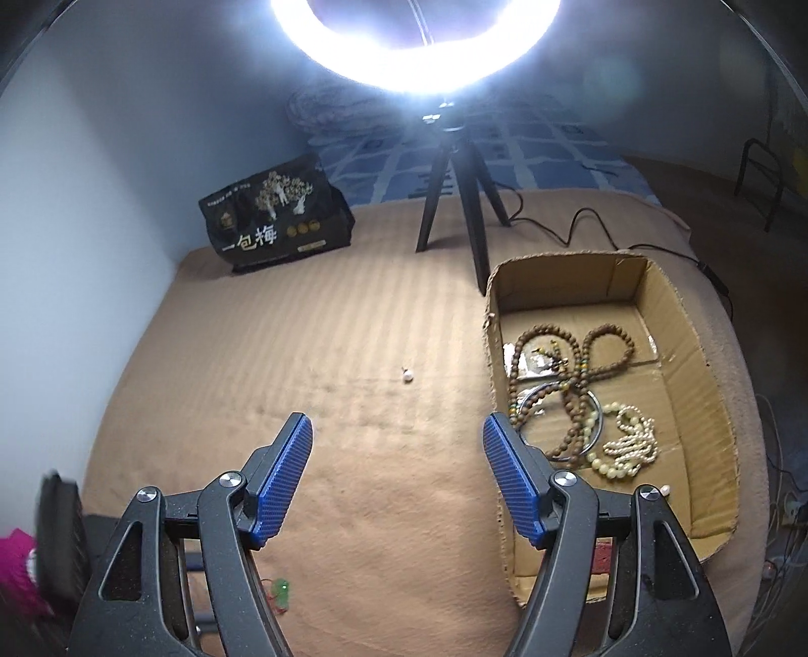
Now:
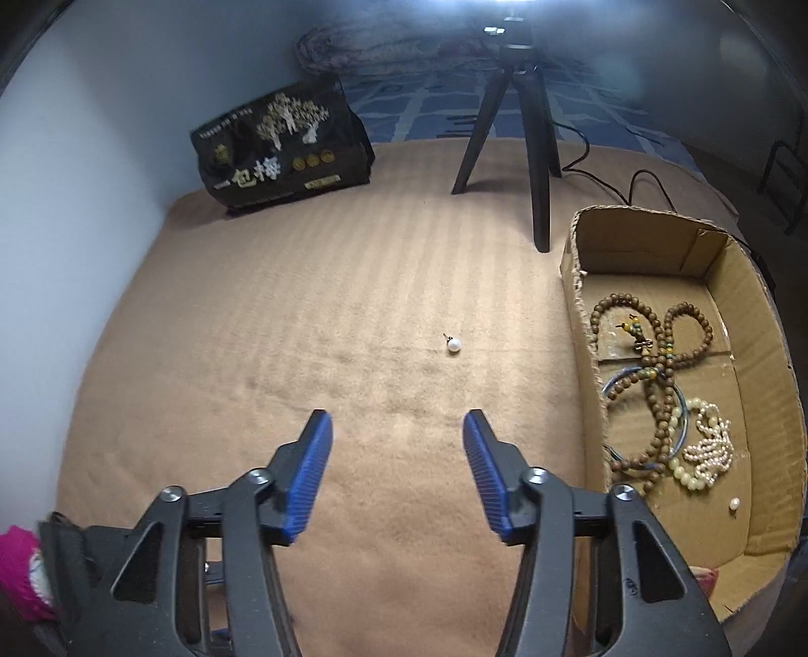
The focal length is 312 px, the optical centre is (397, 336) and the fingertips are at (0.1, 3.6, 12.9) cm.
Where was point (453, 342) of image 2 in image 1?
[408, 373]
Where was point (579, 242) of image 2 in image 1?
[503, 288]
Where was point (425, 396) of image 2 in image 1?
[387, 413]
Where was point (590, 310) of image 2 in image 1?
[513, 341]
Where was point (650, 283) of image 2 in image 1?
[576, 311]
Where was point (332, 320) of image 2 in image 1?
[320, 360]
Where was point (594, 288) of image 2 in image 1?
[522, 322]
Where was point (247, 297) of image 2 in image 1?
[254, 344]
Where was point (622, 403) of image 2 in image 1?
[541, 411]
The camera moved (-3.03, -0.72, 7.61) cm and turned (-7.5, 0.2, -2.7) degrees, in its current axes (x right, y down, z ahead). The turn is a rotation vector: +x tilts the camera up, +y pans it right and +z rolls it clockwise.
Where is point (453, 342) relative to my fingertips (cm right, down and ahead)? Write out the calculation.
Match in image 1: (408, 373)
Lens distortion: small
Without the rotation = (408, 373) rotated by (7.5, -0.2, 2.7) degrees = (406, 332)
Disparity in x = 406 - 453 = -47 px
Pixels from centre = 406 - 397 = 9 px
Depth = (focal length * move right - pixels from centre * move ahead) / disparity = (312 * (-3.03) - 9 * 7.61) / (-47) = (-945.36 - 68.49) / (-47) = -1013.85 / (-47) = 21.6 cm
Right of the camera = (x - centre x) * depth / focal length = (453 - 397) * 21.6 / 312 = 3.9 cm
Down from the camera = (y - centre y) * depth / focal length = (342 - 336) * 21.6 / 312 = 0.4 cm
From the fingertips = (right, down, depth) - fingertips = (3.9, 0.4, 21.6) - (0.1, 3.6, 12.9) = (3.8, -3.2, 8.7) cm
Between the fingers? no
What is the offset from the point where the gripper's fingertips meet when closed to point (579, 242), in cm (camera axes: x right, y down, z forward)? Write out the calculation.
Match in image 1: (503, 288)
Lens distortion: too large to triangulate
Estimated depth ≈ 18.9 cm
Right of the camera ≈ 13.1 cm
Down from the camera ≈ -6.8 cm
From the fingertips = (right, down, depth) - fingertips = (13.1, -6.8, 18.9) - (0.1, 3.6, 12.9) = (13.0, -10.4, 6.0) cm
Between the fingers? no
